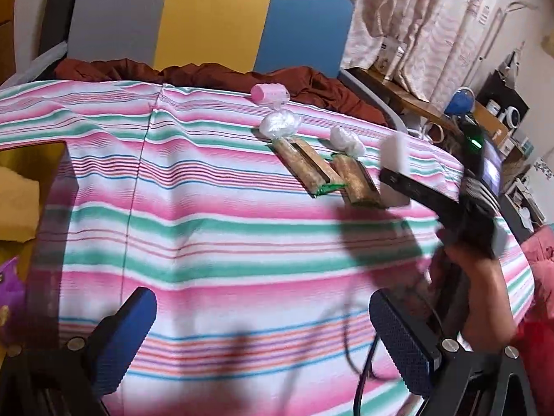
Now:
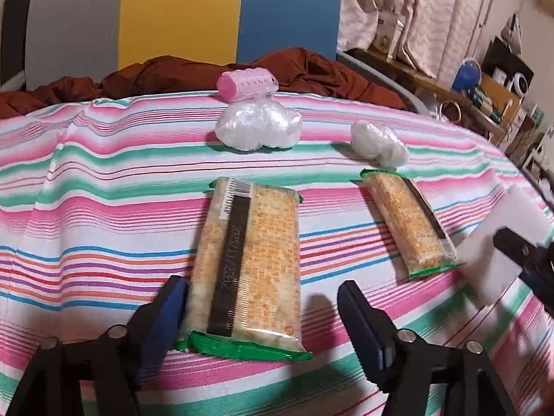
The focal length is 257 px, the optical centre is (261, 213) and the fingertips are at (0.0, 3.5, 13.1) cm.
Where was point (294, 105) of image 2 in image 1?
[298, 111]
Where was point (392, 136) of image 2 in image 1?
[354, 137]
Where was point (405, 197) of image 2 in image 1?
[354, 168]
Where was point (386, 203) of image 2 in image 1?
[343, 170]
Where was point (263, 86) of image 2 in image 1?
[280, 97]
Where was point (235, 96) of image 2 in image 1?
[262, 100]
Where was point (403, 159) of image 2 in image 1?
[361, 152]
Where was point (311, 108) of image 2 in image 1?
[309, 115]
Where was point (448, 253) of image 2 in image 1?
[376, 197]
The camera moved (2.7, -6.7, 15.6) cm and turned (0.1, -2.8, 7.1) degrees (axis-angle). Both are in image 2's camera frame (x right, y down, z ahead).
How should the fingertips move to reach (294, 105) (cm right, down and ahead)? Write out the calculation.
Same point in image 1: (298, 111)
Lens distortion: small
Without the rotation = (298, 111) rotated by (-0.1, 2.8, -7.1) degrees = (298, 106)
Disparity in x = 298 - 294 = 4 px, too small to triangulate
Depth ≈ 29.8 cm
Right of the camera ≈ 4.0 cm
Down from the camera ≈ -13.5 cm
From the fingertips = (right, down, depth) - fingertips = (4.0, -13.5, 29.8) - (0.0, 3.5, 13.1) = (4.0, -17.0, 16.7) cm
Is that point where the fingertips would close? no
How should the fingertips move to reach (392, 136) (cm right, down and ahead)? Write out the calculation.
Same point in image 1: (354, 137)
Lens distortion: too large to triangulate
Depth ≈ 21.7 cm
Right of the camera ≈ 12.6 cm
Down from the camera ≈ -7.4 cm
From the fingertips = (right, down, depth) - fingertips = (12.6, -7.4, 21.7) - (0.0, 3.5, 13.1) = (12.6, -10.9, 8.6) cm
Is that point where the fingertips would close? no
